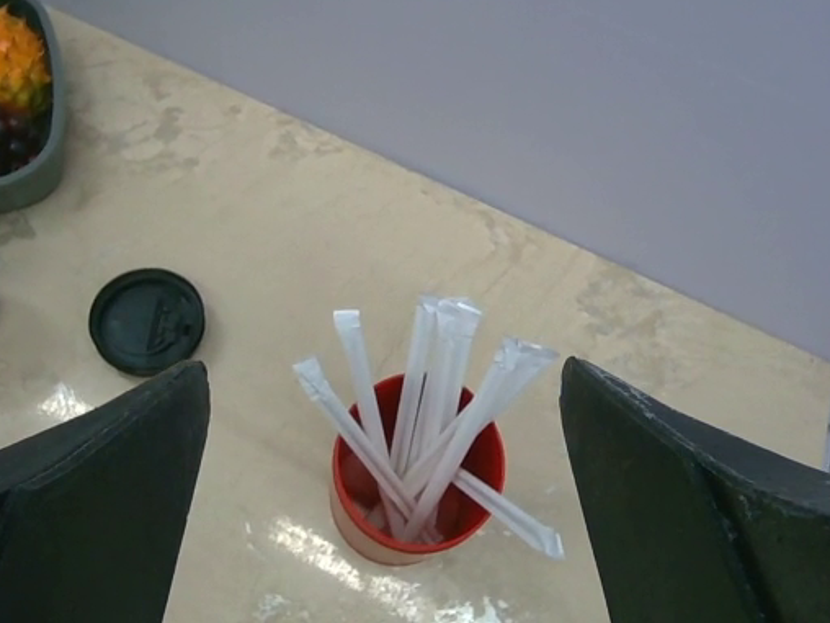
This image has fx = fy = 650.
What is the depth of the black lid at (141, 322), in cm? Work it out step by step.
Real span ≈ 9.1 cm
Edge pixels: (96, 344), (198, 296)
Span in the image = √((198 - 96)² + (344 - 296)²) = 113 px
Depth = focal length · real span / span in the image = 650 · 9.1 / 113 = 52.3 cm
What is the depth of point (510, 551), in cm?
51.2
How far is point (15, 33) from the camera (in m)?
0.584
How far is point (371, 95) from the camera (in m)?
0.615
